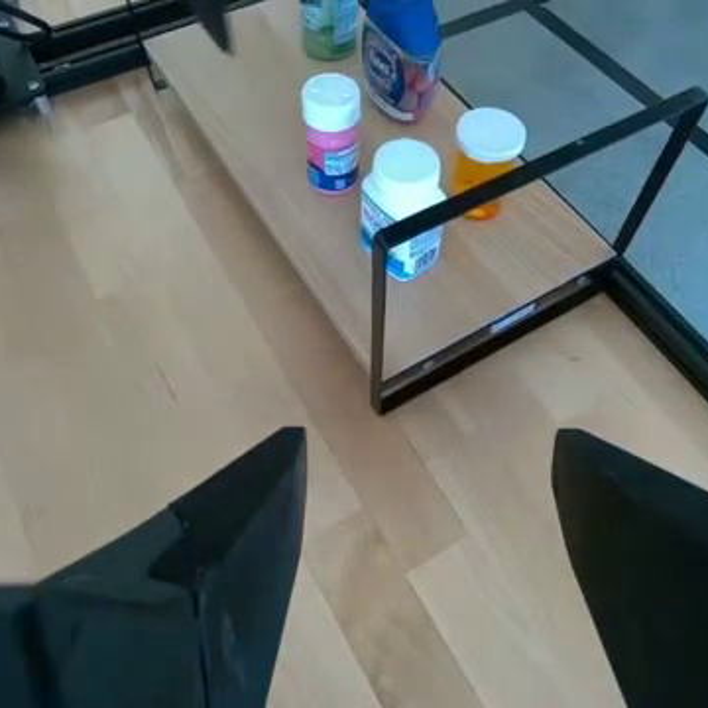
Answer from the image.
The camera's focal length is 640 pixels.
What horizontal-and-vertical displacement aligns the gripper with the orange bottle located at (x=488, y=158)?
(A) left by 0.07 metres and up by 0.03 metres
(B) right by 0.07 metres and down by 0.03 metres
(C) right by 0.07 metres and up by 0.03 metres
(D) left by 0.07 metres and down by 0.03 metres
C
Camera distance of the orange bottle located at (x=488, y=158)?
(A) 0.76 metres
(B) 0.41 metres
B
